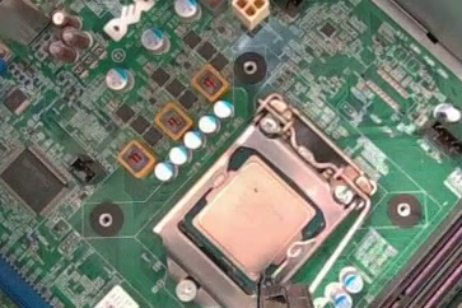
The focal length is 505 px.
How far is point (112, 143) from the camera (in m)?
0.18
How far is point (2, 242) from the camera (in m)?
0.18
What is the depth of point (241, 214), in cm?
17.3
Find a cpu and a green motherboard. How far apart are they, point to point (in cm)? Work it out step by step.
Cpu: pixel (252, 223), depth ≈ 17.3 cm
Green motherboard: pixel (357, 69), depth ≈ 18.6 cm
Gap in the image plane ≈ 6.6 cm
Depth gap = 18.6 − 17.3 = 1.3 cm
Distance = √(gap in the image plane² + depth gap²) = √(6.6² + 1.3²) = 6.7 cm
